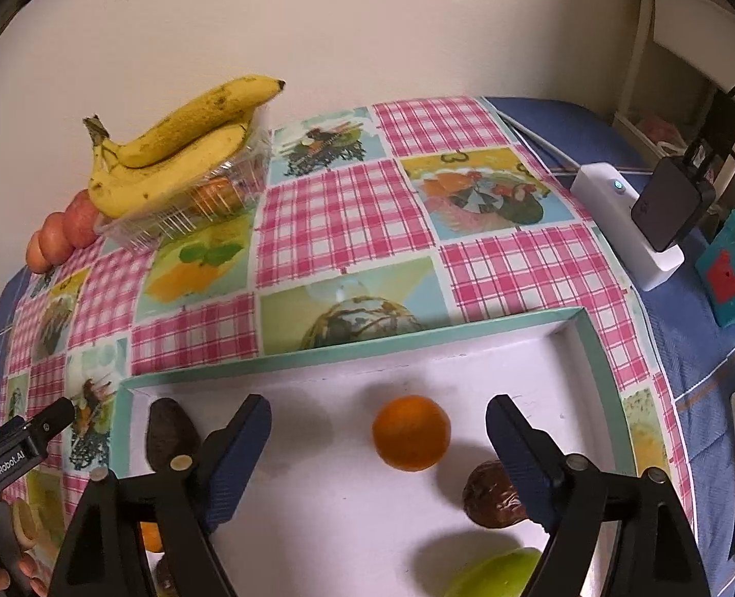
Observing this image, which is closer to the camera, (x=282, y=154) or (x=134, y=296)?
(x=134, y=296)

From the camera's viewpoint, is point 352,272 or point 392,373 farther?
point 352,272

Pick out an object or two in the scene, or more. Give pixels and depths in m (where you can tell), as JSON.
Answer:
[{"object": "green apple", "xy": [496, 590]}, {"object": "round orange mandarin", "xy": [411, 439], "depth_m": 0.124}, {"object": "wrinkled brown fruit", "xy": [493, 495], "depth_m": 0.104}]

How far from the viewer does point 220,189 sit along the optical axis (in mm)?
234

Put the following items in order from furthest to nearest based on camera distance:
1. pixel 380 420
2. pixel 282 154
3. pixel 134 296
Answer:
pixel 282 154
pixel 134 296
pixel 380 420

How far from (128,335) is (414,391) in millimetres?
229

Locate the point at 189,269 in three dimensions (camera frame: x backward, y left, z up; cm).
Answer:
(-22.7, 14.5, 2.5)

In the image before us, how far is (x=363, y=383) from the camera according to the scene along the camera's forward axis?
0.165m

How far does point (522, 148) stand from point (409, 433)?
0.284 meters

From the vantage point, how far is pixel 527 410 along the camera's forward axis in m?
0.144

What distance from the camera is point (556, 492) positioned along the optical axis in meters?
0.057

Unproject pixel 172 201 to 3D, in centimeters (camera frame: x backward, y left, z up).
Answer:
(-22.0, 16.4, 8.4)

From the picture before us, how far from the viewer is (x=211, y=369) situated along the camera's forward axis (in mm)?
154

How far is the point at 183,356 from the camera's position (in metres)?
0.188

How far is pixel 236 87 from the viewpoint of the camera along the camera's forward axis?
20.3 centimetres

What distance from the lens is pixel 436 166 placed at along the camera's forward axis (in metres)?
0.254

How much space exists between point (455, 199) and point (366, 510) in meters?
0.212

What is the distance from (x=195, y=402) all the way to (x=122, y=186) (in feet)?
0.670
